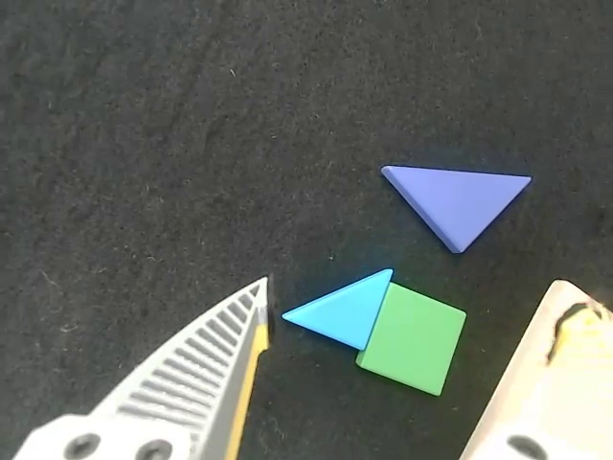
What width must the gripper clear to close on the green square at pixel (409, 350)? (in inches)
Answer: 1.3 in
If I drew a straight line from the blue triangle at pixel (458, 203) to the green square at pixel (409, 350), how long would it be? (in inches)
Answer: 2.4 in
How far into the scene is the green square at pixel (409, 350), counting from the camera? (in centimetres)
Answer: 16.8 cm
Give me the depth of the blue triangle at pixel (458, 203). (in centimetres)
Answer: 17.8 cm
